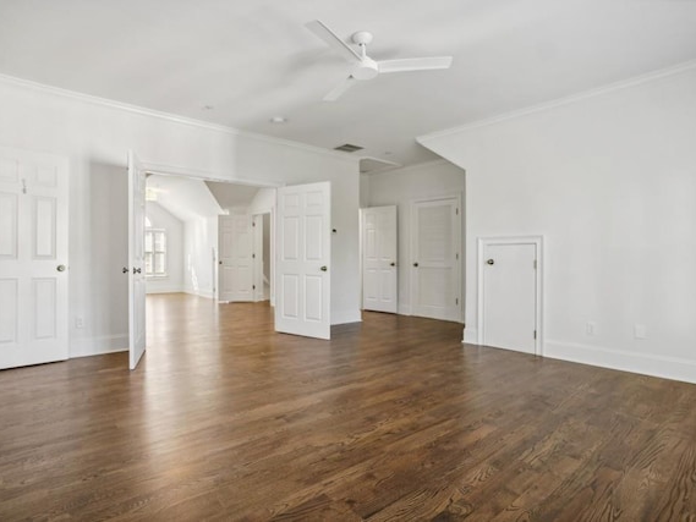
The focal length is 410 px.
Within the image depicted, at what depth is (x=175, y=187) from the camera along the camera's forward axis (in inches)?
408

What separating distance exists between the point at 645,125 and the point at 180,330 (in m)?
6.29

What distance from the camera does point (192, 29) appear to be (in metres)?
3.11

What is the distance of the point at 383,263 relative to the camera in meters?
8.19

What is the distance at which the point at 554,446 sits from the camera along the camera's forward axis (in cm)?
239

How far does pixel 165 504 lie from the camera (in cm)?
181

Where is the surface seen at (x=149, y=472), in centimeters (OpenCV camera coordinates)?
(-102, 109, 207)

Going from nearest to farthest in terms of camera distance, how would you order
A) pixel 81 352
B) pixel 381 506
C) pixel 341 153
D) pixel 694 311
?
pixel 381 506 < pixel 694 311 < pixel 81 352 < pixel 341 153

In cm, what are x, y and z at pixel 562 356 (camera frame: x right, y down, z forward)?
(235, 105, 446)

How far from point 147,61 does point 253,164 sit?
228 centimetres

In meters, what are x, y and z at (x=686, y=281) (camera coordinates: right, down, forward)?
(3.09, 0.19, 3.71)

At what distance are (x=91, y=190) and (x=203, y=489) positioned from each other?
12.8 feet

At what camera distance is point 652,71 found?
12.5 feet

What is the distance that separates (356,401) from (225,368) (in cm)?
157

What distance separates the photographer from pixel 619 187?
410cm

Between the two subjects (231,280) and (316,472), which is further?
(231,280)

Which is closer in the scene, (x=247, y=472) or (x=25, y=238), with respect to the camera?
(x=247, y=472)

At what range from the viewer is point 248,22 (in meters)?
3.00

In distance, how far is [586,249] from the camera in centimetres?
432

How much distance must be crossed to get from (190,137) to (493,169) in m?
3.89

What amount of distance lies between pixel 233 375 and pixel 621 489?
118 inches

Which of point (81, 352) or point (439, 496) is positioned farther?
point (81, 352)

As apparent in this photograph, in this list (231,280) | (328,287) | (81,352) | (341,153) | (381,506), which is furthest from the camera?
(231,280)
